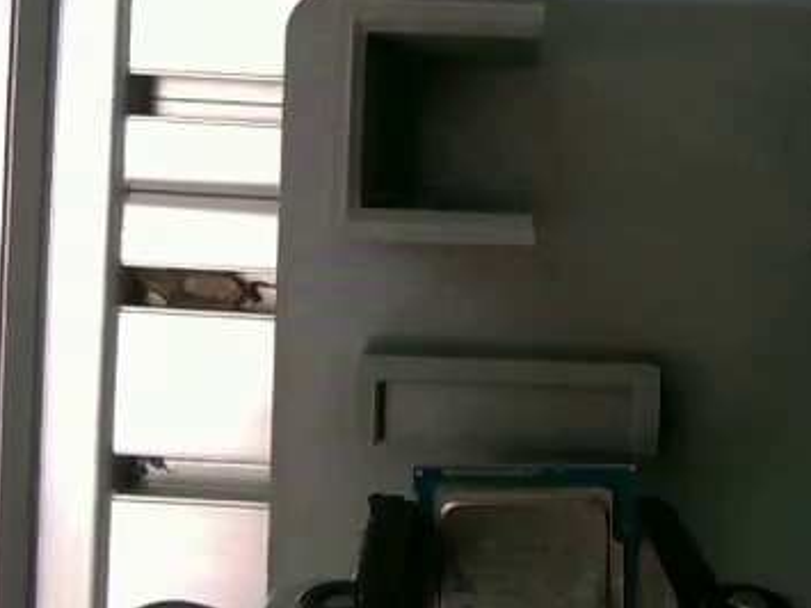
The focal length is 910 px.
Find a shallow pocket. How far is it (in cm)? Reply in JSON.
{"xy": [517, 408], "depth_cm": 17.4}
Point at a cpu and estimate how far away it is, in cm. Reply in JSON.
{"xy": [522, 586], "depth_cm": 14.5}
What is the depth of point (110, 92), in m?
0.187
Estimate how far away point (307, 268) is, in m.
0.180
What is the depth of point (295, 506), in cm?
18.1
